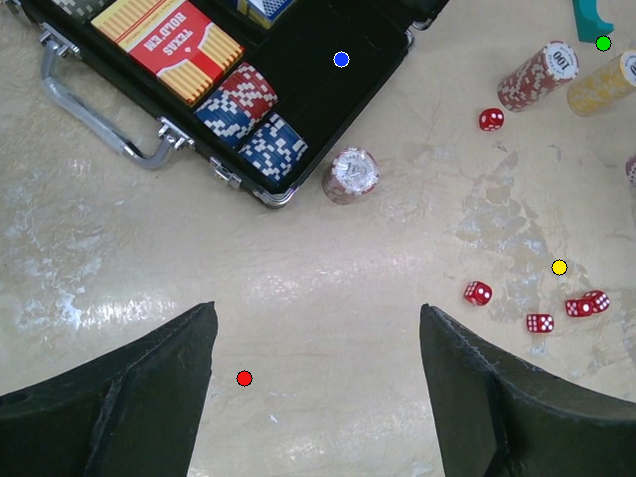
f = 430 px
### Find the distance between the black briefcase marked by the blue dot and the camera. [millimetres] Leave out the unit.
384

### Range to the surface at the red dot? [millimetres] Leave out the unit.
340

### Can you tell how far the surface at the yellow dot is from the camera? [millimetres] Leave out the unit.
421

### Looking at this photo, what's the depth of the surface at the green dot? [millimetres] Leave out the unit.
481

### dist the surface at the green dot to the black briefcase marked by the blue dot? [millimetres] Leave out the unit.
336

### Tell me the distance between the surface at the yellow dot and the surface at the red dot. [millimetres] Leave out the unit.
324

